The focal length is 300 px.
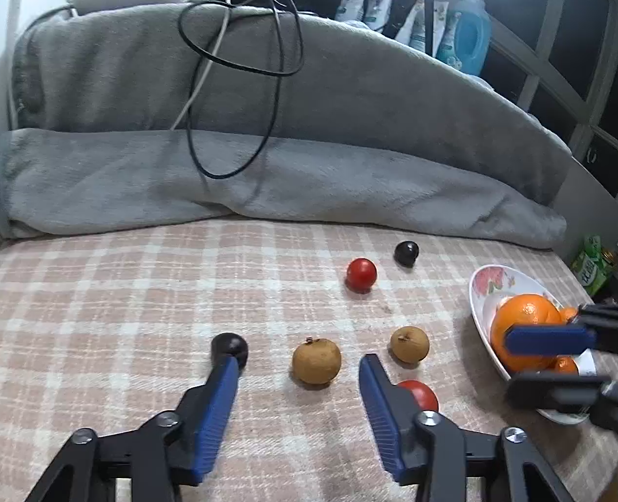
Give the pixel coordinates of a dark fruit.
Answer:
(230, 347)

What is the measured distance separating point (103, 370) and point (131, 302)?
0.179 feet

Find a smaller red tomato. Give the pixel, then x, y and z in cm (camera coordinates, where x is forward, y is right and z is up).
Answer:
(361, 274), at (23.0, 4.1, -1.8)

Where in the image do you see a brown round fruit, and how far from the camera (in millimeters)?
(315, 361), 154 millimeters

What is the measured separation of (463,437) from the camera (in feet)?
0.20

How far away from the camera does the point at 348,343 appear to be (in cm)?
19.6

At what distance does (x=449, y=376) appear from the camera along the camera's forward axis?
0.622 feet

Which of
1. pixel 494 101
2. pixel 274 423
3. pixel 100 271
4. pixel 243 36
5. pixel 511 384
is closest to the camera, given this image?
pixel 511 384

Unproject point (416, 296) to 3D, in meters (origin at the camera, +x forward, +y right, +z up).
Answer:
(0.251, 0.095, -0.039)

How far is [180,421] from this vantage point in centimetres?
6.7

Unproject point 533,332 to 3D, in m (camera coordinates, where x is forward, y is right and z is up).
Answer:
(0.128, 0.126, -0.041)

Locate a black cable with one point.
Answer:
(275, 72)

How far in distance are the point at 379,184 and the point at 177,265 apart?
209 mm

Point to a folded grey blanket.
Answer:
[256,189]

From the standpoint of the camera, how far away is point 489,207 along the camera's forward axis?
36.4cm

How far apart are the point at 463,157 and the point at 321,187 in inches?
8.77

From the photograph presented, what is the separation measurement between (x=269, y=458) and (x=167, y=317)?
11.0 centimetres

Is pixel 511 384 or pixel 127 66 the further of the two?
pixel 127 66

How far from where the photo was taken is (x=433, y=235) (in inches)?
13.62

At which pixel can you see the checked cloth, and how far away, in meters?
(109,311), 0.166 meters

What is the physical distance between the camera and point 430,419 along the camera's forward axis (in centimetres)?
7.0

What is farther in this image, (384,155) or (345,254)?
(384,155)

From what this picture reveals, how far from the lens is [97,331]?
0.15 metres
